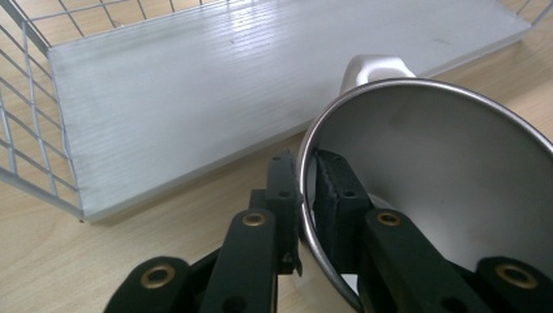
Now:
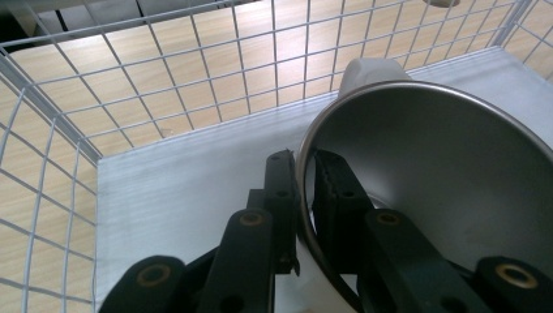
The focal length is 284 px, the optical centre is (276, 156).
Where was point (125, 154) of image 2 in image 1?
[77, 42]
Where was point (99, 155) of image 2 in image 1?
[46, 44]
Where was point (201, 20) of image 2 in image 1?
out of view
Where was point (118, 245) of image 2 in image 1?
[84, 114]
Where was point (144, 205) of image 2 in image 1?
[105, 82]
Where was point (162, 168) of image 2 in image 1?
[119, 52]
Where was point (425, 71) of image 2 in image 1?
out of view
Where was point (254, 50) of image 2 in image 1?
out of view
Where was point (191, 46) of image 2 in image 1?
out of view
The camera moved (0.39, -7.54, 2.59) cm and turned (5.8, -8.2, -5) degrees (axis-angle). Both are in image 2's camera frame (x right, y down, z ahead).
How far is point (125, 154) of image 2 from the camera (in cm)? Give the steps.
Same point in image 1: (77, 42)
Lens distortion: small
Corrected for the turn = (77, 42) rotated by (-5.8, 8.2, 5) degrees = (146, 68)
Disparity in y = 68 - 154 = -86 px
Pixels from centre = 68 - 156 = -88 px
Depth = (focal length * move down - pixels from centre * move ahead) / disparity = (284 * (-7.54) - (-88) * 2.59) / (-86) = (-2141.36 - (-227.92)) / (-86) = -1913.44 / (-86) = 22.2 cm
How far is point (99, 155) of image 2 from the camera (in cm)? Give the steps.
Same point in image 1: (46, 44)
Lens distortion: small
Corrected for the turn = (46, 44) rotated by (-5.8, 8.2, 5) degrees = (121, 69)
Disparity in y = 69 - 155 = -86 px
Pixels from centre = 69 - 156 = -87 px
Depth = (focal length * move down - pixels from centre * move ahead) / disparity = (284 * (-7.54) - (-87) * 2.59) / (-86) = (-2141.36 - (-225.33)) / (-86) = -1916.03 / (-86) = 22.3 cm
